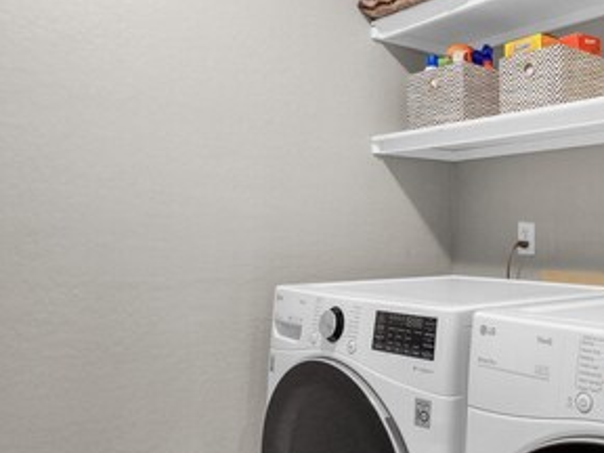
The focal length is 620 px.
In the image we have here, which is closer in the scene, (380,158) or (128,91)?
(128,91)

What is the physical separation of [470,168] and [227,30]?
0.92 m

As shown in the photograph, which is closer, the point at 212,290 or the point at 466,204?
the point at 212,290

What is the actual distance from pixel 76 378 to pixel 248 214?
1.86 ft

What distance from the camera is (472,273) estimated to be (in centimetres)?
205

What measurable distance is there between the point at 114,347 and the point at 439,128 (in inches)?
39.0

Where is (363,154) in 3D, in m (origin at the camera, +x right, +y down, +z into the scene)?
(0.20, -0.23, 1.92)

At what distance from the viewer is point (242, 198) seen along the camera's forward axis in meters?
1.71

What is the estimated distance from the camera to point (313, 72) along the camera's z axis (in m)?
1.83

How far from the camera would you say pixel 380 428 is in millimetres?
1136

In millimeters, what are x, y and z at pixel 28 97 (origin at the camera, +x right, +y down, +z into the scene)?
(-583, -282, 1467)

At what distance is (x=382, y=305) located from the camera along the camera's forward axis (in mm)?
1180

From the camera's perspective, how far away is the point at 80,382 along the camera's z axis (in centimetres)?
151

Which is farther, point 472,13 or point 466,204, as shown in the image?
point 466,204

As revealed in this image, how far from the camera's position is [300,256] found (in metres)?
1.79

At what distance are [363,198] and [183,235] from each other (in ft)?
1.89

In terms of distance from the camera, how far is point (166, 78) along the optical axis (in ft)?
5.31

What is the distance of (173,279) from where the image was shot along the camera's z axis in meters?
1.62

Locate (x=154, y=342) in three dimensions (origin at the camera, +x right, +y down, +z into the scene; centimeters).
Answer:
(-35, 29, 159)

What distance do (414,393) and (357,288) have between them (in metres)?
0.48

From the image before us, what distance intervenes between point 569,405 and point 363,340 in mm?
482
